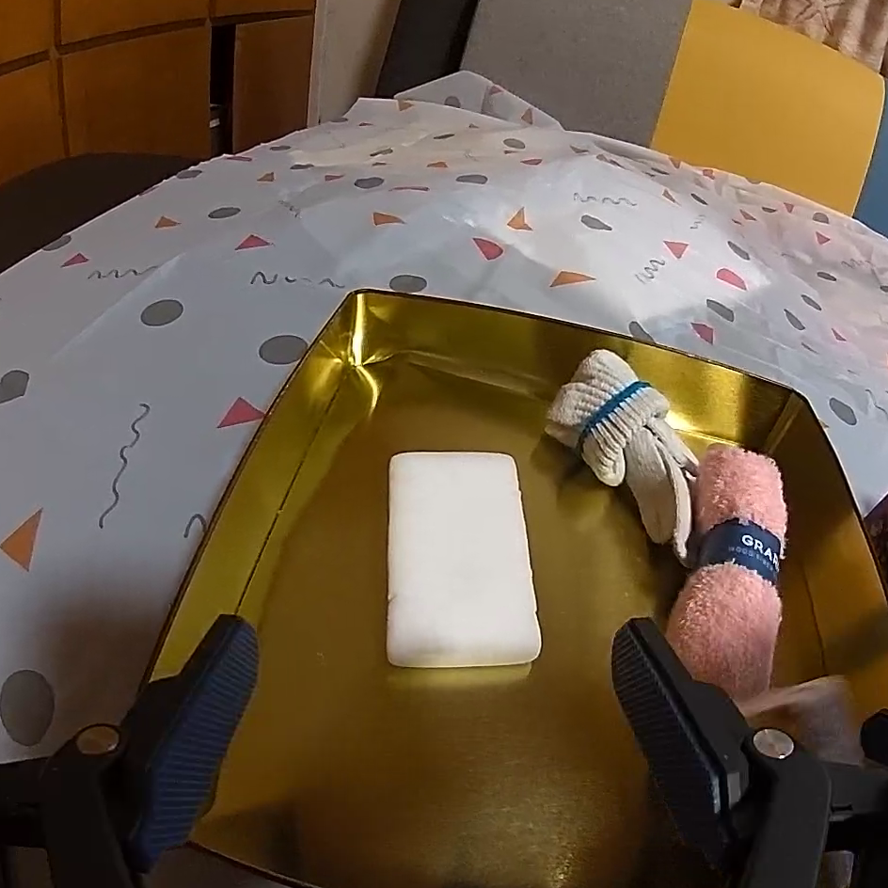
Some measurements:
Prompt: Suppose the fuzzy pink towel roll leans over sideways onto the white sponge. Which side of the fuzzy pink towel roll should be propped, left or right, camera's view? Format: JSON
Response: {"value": "left"}

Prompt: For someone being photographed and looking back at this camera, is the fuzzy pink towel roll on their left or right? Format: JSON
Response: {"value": "left"}

